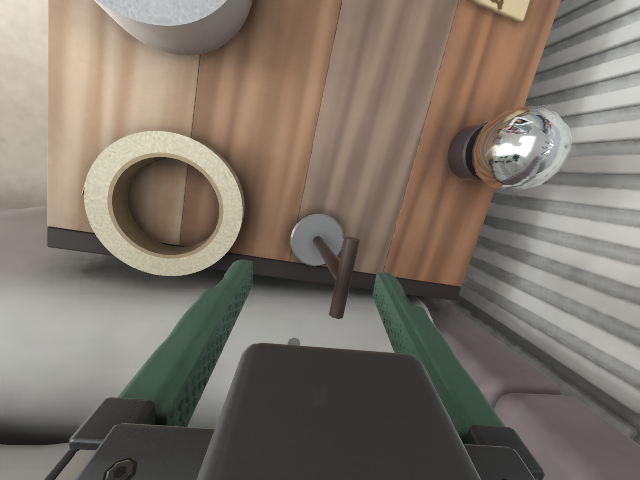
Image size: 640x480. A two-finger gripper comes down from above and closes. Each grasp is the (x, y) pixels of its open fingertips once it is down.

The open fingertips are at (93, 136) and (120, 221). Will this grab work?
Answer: No

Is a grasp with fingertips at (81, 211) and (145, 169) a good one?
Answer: No

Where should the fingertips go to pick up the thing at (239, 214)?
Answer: [[129, 123], [159, 176]]

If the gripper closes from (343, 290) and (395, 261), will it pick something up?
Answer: No

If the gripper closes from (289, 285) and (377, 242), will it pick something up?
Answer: Yes

